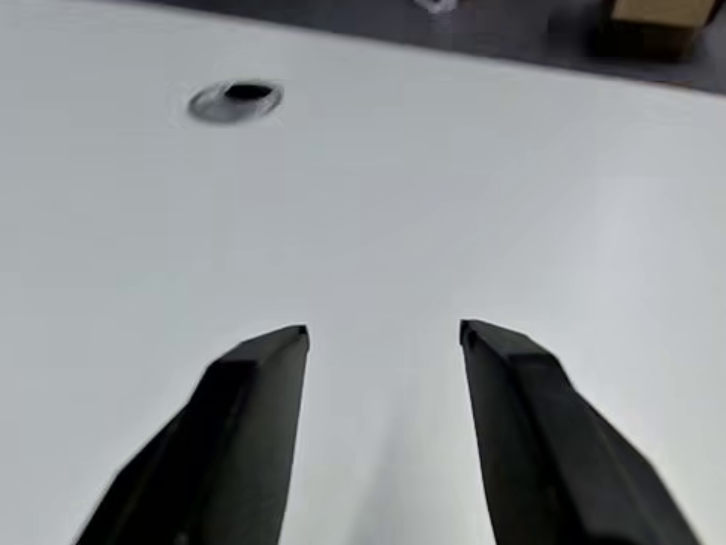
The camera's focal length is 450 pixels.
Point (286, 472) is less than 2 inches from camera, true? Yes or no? No.
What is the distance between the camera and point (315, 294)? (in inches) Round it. 8 inches.
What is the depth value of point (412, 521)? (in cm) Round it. Roughly 14 centimetres.
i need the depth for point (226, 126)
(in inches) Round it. Around 12 inches.
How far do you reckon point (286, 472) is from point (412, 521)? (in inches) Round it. approx 3 inches
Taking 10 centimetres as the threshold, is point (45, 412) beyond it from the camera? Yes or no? Yes.
